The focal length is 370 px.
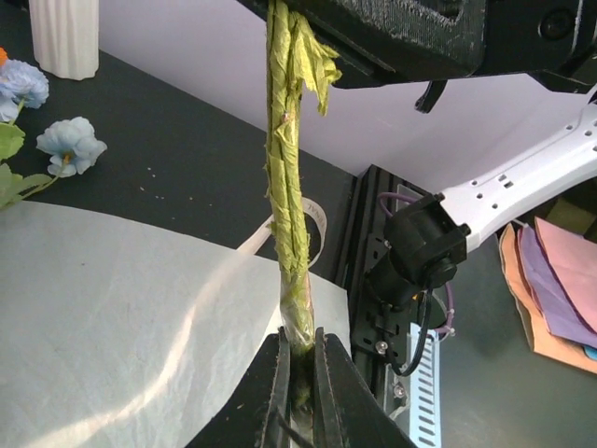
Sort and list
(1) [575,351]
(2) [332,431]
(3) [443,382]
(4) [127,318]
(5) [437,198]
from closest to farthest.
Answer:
(2) [332,431] < (4) [127,318] < (5) [437,198] < (3) [443,382] < (1) [575,351]

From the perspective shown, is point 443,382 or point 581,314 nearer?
point 443,382

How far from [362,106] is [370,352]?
0.433m

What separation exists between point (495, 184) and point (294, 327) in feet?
1.214

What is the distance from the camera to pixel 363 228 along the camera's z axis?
570 millimetres

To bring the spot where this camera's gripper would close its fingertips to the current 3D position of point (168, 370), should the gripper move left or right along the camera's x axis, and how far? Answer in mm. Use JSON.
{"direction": "left", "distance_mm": 117}

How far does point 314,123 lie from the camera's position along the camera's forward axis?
69.3 cm

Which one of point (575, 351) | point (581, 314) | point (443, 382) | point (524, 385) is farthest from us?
point (581, 314)

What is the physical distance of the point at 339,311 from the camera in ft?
1.440

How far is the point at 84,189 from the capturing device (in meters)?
0.419

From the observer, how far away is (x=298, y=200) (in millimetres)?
78

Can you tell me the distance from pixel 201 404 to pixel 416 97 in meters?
0.568

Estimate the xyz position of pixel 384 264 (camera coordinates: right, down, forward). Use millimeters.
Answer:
(104, 46, 447)

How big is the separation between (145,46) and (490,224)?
25.77 inches

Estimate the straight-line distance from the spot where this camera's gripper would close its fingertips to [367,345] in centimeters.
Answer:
34.7

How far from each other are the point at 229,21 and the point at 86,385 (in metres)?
0.577

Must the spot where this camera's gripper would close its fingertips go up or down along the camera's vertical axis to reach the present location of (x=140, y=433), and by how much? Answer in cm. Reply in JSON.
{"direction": "down", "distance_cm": 12.8}

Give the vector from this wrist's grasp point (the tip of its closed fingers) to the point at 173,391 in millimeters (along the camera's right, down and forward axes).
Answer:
(-109, 108, 214)

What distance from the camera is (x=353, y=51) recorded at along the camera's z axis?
101 millimetres

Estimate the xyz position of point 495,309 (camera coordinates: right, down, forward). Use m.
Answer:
(0.307, 0.129, 0.568)

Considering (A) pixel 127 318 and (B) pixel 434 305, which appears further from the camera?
(B) pixel 434 305

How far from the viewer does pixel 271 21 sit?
0.226ft

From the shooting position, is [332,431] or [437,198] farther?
[437,198]

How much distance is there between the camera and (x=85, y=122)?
0.420m

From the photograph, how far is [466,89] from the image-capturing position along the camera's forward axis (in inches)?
23.69

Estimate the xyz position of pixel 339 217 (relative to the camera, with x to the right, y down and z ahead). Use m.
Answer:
(0.062, -0.014, 0.576)

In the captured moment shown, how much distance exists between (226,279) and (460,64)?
343 millimetres
